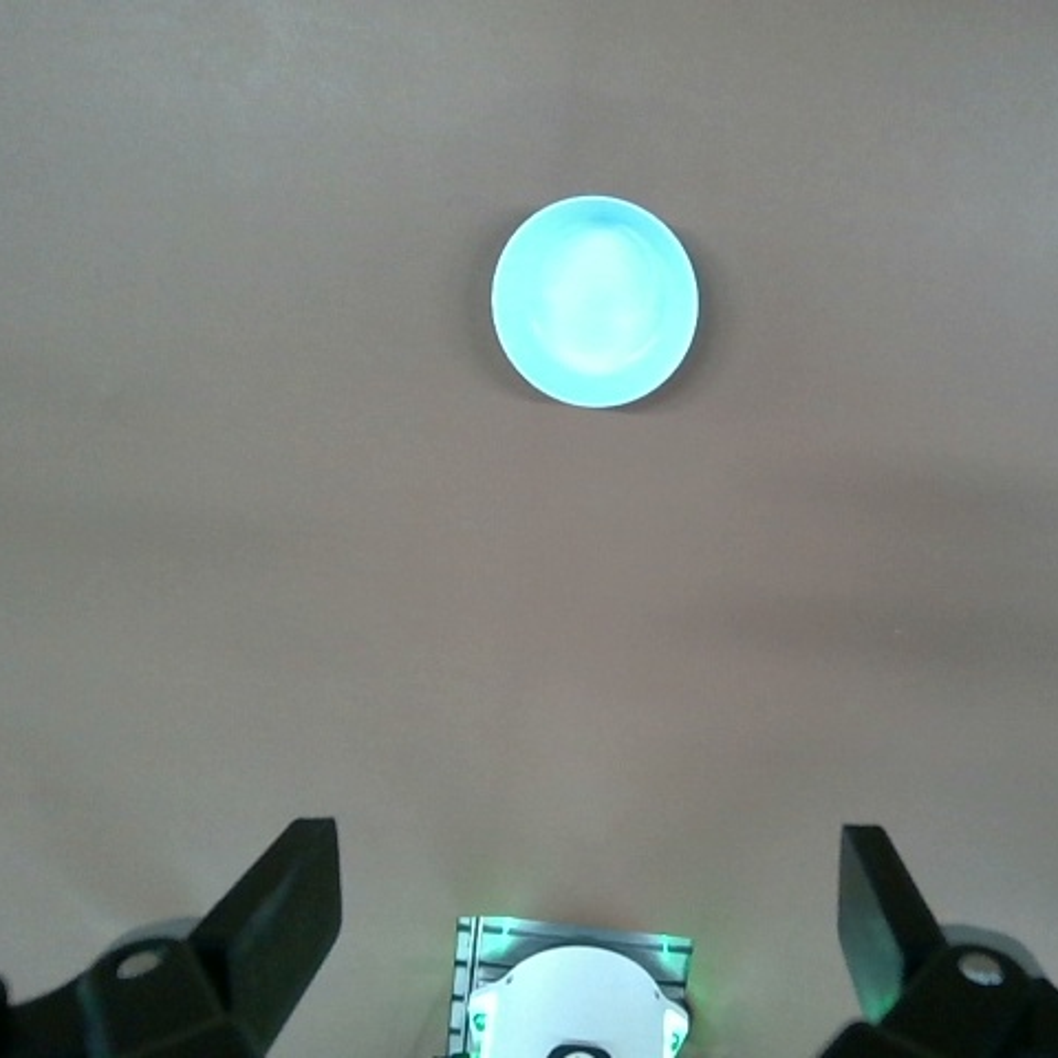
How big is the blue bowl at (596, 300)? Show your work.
Physical size ≈ 12.5 cm
Edge pixels: (595, 197), (595, 408)
Size in pixels = 408 - 197 = 211 px
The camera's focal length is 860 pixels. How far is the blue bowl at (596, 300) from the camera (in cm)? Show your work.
Depth = focal length · physical size / size in pixels = 860 · 12.5 / 211 = 50.9 cm
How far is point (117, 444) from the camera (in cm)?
56.1
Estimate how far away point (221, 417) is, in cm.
55.6
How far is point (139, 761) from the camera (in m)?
0.641
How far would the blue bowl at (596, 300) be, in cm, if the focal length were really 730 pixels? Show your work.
Depth = focal length · physical size / size in pixels = 730 · 12.5 / 211 = 43.2 cm
